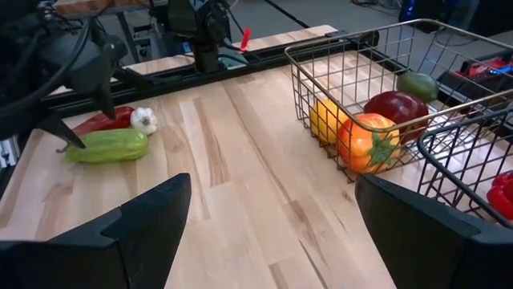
**Question:** If you cropped inward from the right edge of this photo, which would be cut off first, the orange bell pepper @ column 371, row 152 or the green pepper @ column 115, row 144?
**Answer:** the orange bell pepper

**Question:** If a cloth is pulled across the picture starting from the left edge, which gets covered first: the red bell pepper @ column 499, row 196 or the green pepper @ column 115, row 144?
**Answer:** the green pepper

**Question:** If I stand where the camera is, which way do I move my hand to go from the red bell pepper @ column 499, row 196 to the orange bell pepper @ column 371, row 152, left or right?
**Answer:** left

